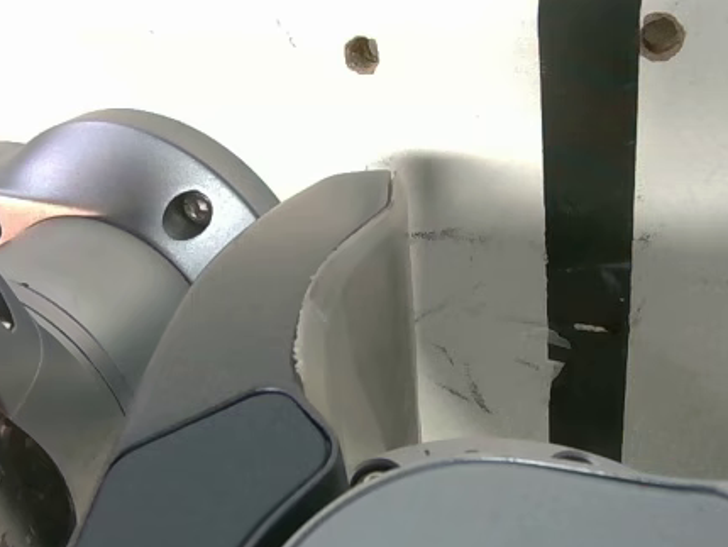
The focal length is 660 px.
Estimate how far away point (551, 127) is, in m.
0.15
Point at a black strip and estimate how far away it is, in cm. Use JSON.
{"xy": [586, 27], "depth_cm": 13.6}
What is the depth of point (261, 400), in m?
0.07
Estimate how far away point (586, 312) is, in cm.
16.9
